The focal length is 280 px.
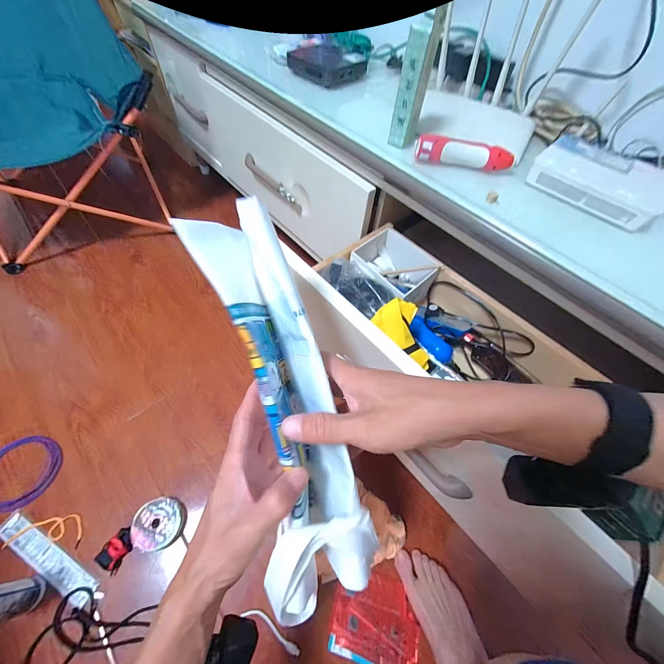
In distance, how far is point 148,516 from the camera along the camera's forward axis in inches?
20.14

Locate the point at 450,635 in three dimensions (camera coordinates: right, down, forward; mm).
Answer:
(183, 471, 442)

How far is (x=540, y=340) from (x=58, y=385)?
96.8 cm

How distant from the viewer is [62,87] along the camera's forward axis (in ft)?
2.58

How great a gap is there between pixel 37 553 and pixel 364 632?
561 millimetres

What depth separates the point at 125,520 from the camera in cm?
51.6

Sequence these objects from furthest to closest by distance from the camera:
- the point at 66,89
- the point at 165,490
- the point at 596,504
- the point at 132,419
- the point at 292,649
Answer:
the point at 66,89 → the point at 132,419 → the point at 165,490 → the point at 292,649 → the point at 596,504

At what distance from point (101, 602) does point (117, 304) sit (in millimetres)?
636

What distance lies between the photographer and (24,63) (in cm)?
75.4

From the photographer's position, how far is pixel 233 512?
0.22 m

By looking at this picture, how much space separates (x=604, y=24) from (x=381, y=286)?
47.4 cm

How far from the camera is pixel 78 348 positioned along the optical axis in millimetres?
696

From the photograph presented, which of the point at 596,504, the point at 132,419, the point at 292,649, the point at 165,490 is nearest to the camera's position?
the point at 596,504

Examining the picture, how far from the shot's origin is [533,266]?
14.12 inches

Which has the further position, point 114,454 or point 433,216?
point 114,454

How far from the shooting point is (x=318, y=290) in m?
0.36

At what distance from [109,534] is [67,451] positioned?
0.20 meters

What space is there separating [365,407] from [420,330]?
30.8 cm

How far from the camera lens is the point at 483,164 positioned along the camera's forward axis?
15.57 inches

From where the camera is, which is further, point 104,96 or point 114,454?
point 104,96

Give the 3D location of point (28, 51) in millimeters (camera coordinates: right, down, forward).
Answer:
(-801, -740, 751)

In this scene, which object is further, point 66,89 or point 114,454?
point 66,89

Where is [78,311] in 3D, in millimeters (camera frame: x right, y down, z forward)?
(-666, -54, 749)
